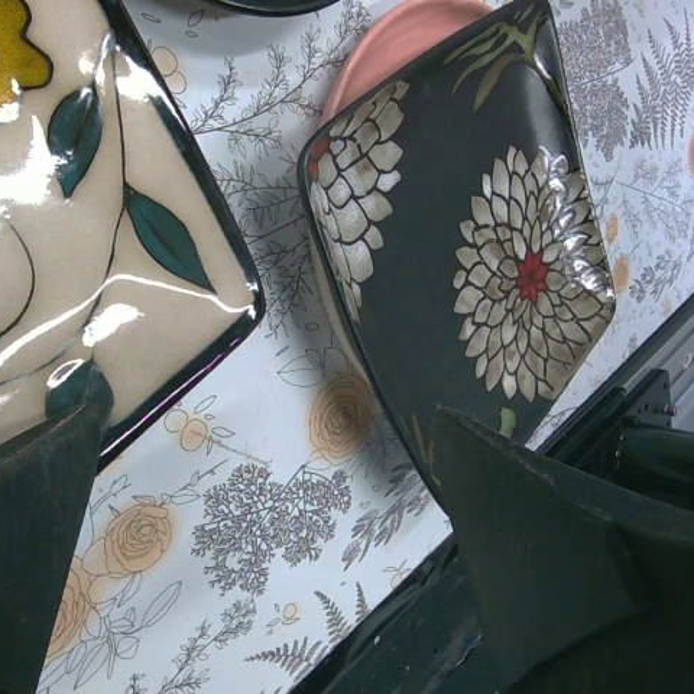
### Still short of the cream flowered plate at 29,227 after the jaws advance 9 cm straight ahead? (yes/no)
No.

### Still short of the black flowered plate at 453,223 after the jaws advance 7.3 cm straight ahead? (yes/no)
Yes.

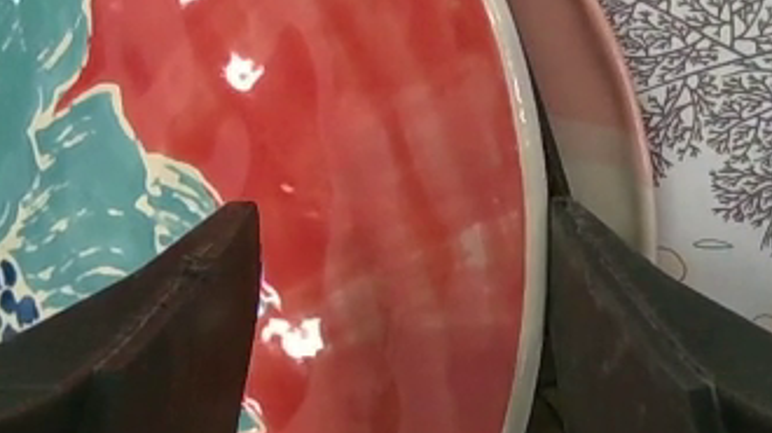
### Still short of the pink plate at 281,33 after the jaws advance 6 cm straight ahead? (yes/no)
No.

